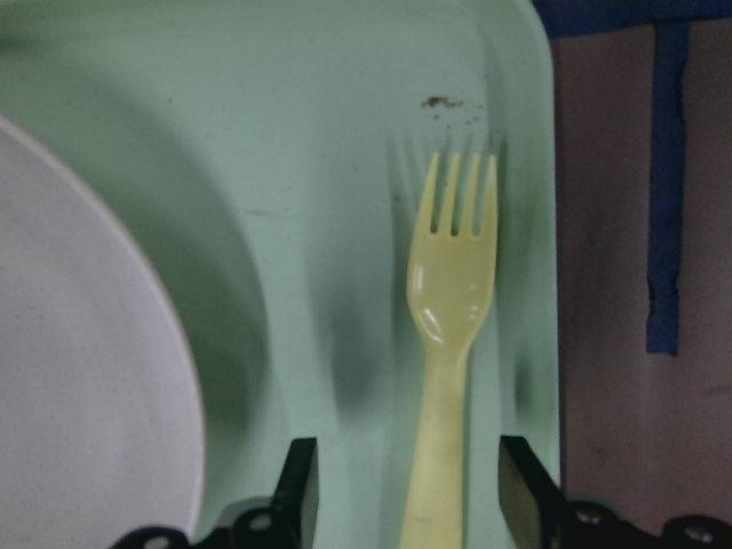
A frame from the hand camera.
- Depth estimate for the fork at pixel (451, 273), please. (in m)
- 0.156 m
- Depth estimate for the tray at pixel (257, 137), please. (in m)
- 0.151 m
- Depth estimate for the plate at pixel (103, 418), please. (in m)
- 0.165 m
